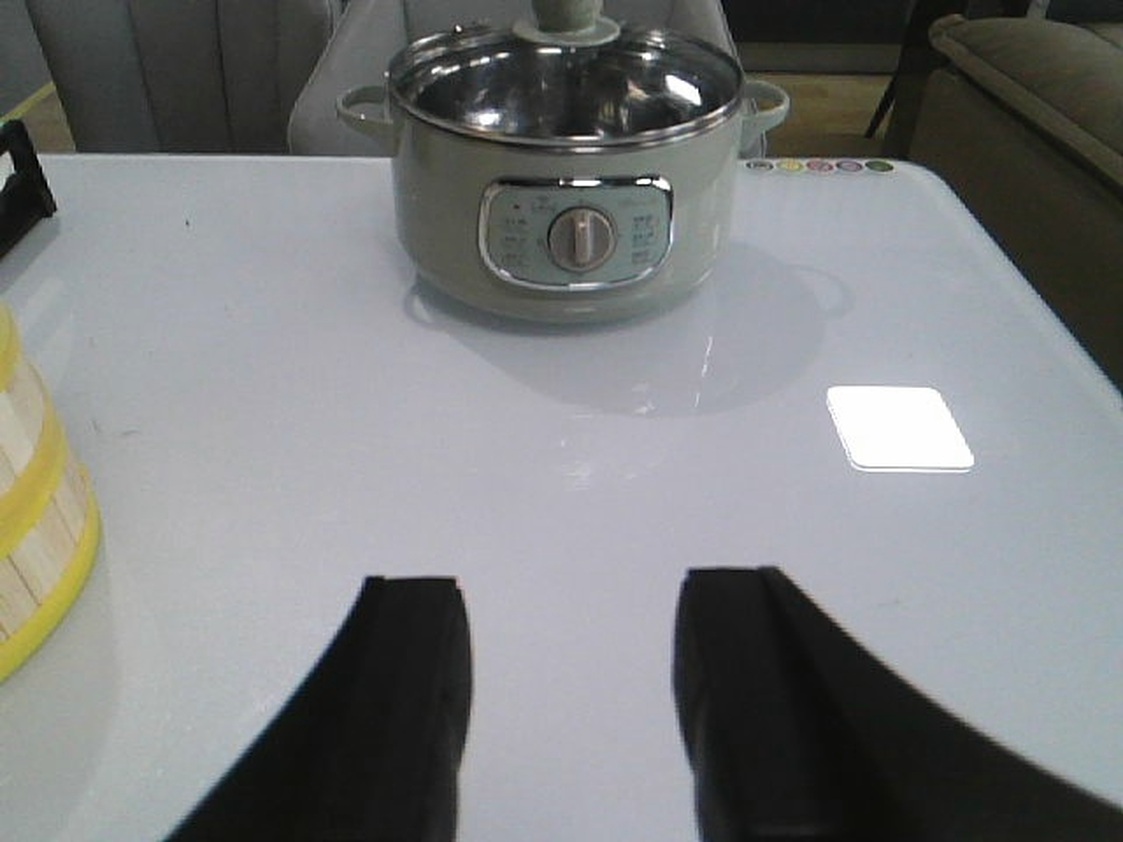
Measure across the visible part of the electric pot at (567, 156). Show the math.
Physical size ≈ 26.4 cm
Edge pixels: (340, 116), (728, 205)
Size in pixels = sqrt((728 - 340)^2 + (205 - 116)^2) = 398 px
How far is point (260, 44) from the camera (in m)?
1.381
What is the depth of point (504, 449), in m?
0.502
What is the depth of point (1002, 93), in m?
1.362
